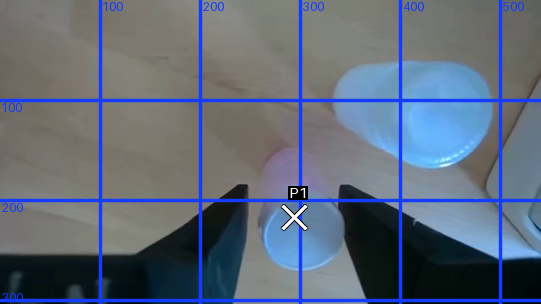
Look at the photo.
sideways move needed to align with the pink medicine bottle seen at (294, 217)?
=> 0.3 cm left
